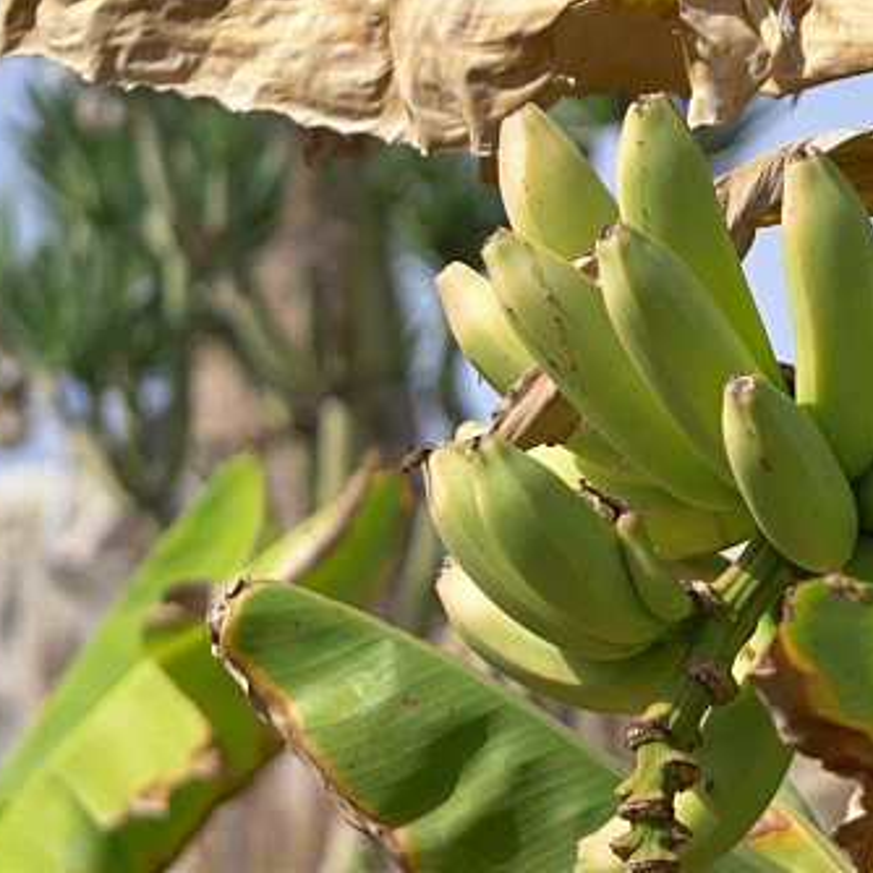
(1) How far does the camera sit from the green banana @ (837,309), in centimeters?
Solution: Along the camera's viewing axis, the green banana @ (837,309) is 130 cm out.
